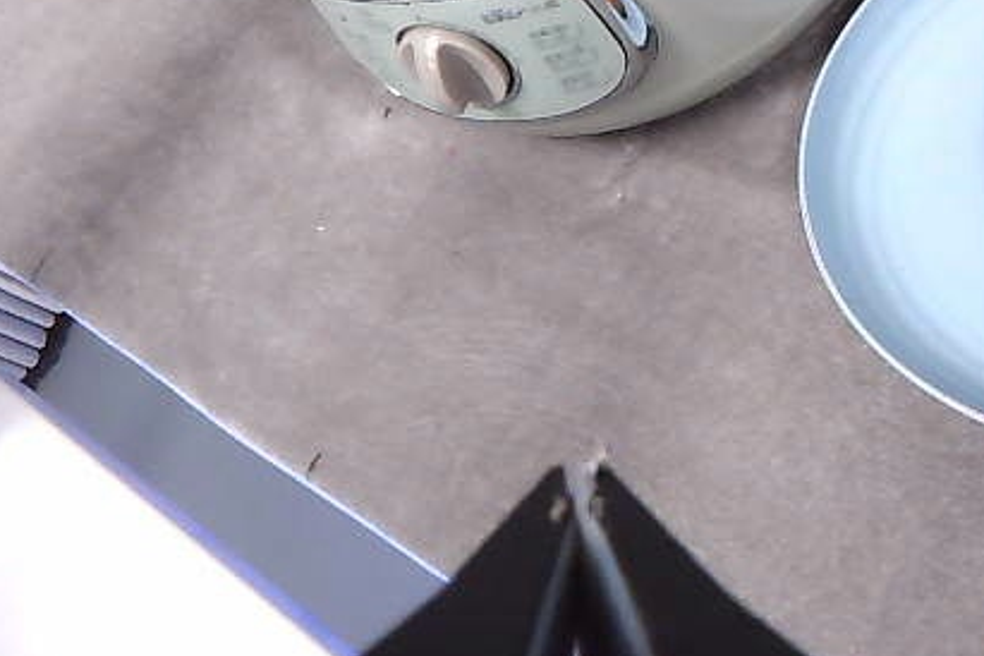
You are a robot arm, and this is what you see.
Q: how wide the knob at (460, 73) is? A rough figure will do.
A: 0.04m
